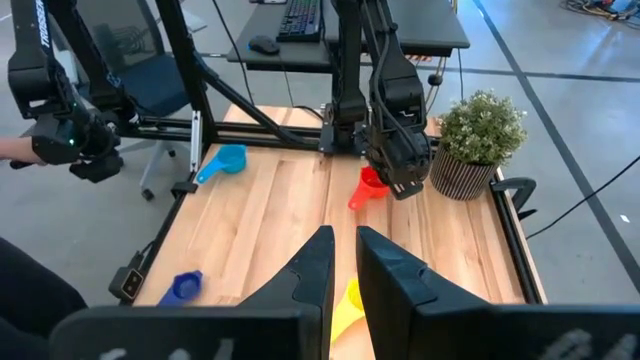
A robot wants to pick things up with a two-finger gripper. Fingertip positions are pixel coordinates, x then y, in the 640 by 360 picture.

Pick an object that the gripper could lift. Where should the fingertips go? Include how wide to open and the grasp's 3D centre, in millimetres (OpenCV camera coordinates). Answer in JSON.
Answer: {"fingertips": [[180, 271], [183, 313]], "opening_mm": 85, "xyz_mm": [-252, 206, 604]}

